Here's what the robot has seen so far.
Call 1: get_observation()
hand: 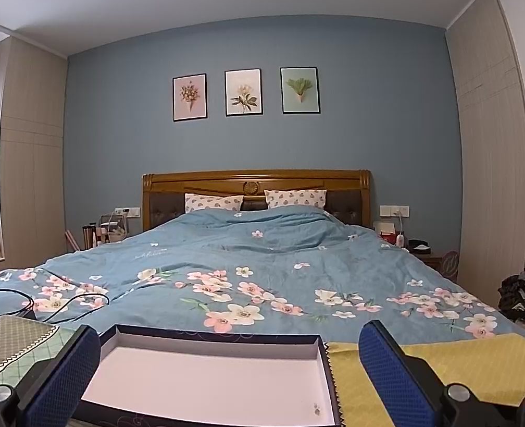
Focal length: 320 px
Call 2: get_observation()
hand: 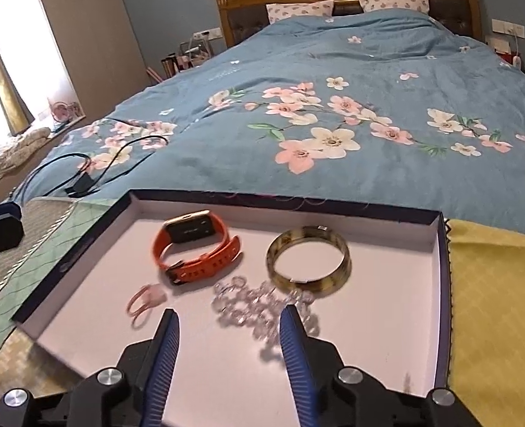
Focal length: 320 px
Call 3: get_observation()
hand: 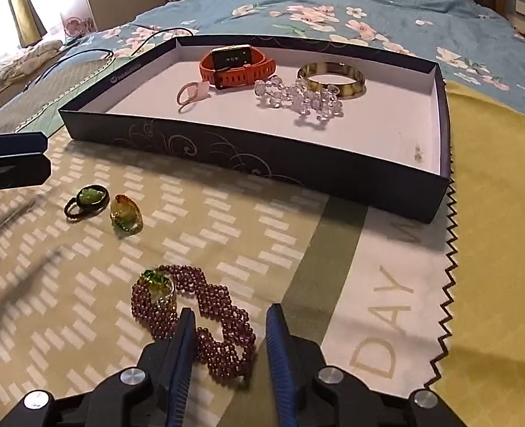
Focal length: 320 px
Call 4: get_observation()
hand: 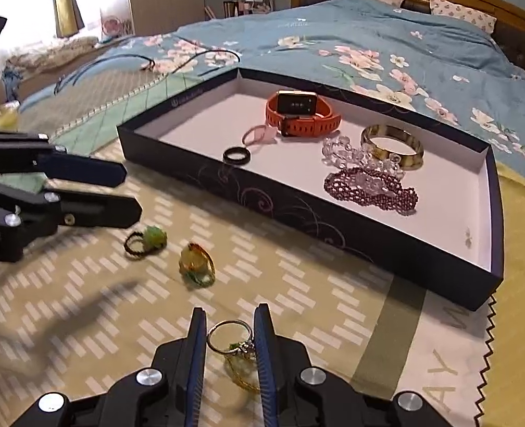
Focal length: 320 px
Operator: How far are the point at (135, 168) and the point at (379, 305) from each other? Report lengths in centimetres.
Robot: 21 cm
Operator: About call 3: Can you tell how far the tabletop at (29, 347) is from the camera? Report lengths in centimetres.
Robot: 12 cm
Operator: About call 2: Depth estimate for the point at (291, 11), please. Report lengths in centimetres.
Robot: 172 cm
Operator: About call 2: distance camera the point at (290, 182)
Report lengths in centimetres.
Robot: 46 cm
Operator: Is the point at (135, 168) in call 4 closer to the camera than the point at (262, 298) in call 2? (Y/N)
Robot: N
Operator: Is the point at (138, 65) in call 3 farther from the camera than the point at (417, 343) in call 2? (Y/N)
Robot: Y
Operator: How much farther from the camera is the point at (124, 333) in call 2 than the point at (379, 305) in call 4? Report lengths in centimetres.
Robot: 5 cm
